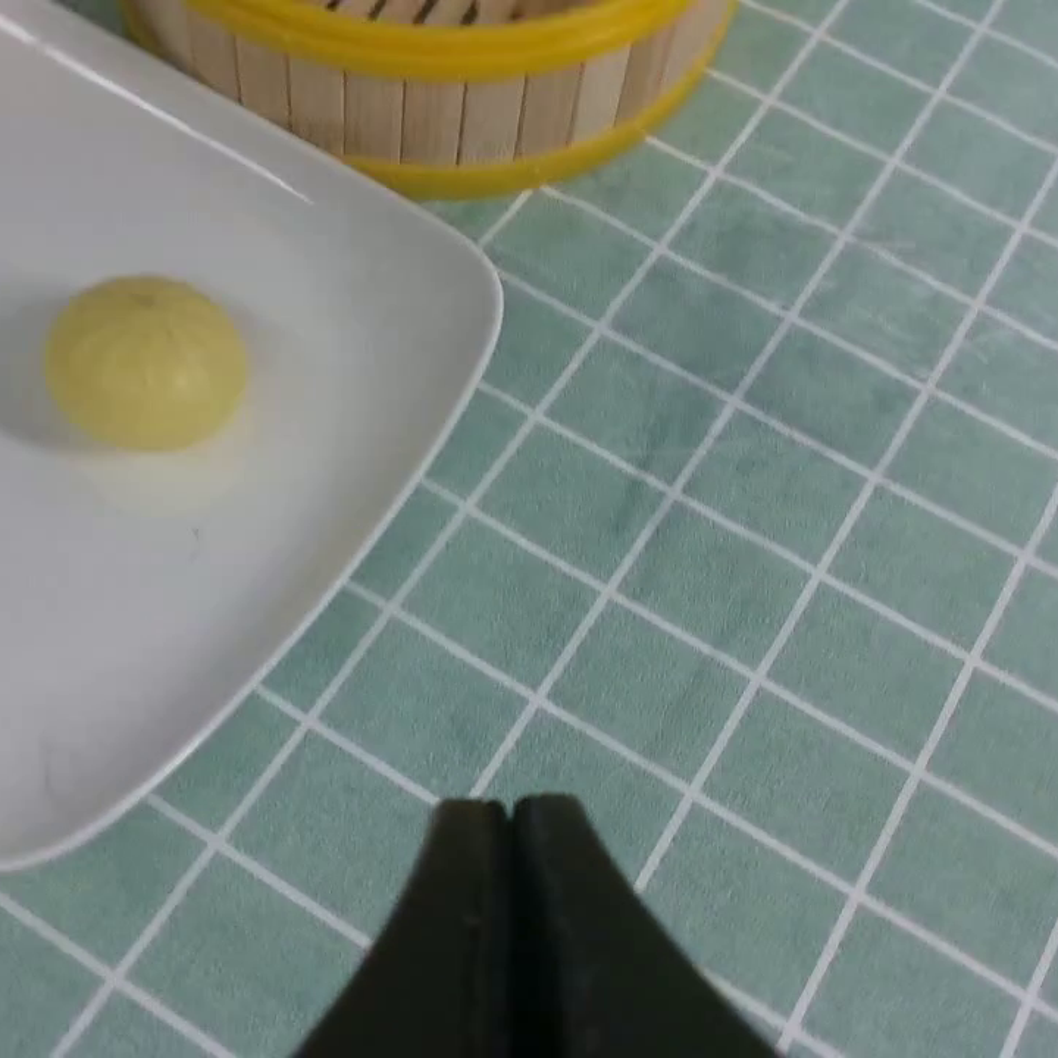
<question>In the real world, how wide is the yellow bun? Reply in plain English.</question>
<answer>The yellow bun is approximately 0.05 m in width.</answer>
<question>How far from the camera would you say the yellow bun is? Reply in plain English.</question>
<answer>The yellow bun has a depth from the camera of 0.36 m.</answer>
